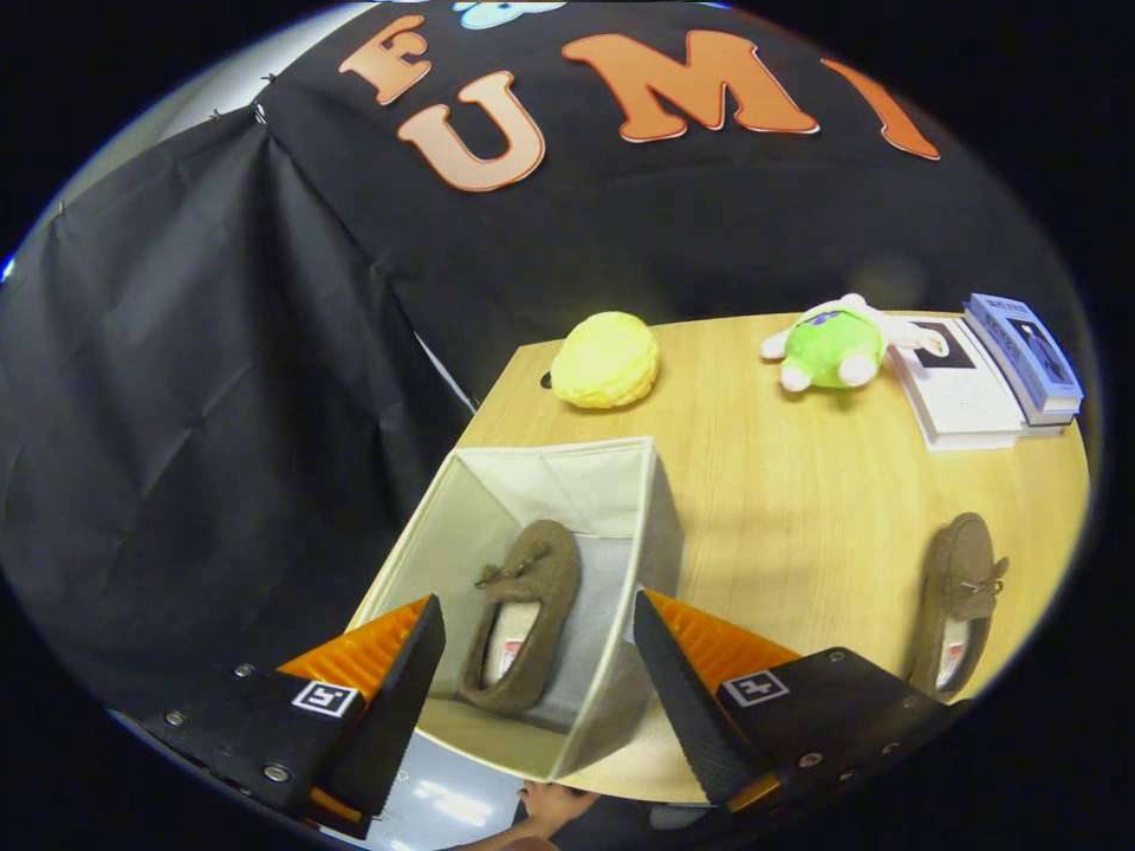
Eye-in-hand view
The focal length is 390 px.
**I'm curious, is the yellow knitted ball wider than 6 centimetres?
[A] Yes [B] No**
A

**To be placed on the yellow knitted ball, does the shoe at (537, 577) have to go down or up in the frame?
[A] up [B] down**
A

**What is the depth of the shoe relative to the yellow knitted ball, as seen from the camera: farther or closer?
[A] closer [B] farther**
A

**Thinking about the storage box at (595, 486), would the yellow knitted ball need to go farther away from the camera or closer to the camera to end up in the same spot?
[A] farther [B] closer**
B

